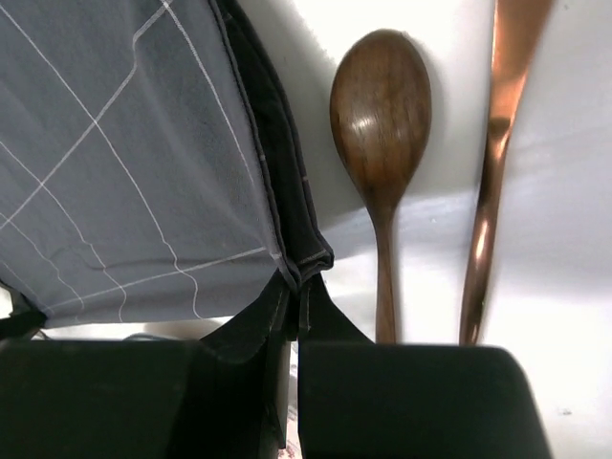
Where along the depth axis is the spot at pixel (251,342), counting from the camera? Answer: It's roughly 7.6 cm from the lens.
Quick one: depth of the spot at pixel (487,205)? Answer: Maybe 12.8 cm.
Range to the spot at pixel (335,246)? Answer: Roughly 17.3 cm from the viewpoint.
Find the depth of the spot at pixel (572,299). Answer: It's about 14.0 cm away.
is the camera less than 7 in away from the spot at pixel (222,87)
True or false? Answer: true
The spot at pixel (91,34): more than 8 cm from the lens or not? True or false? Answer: true
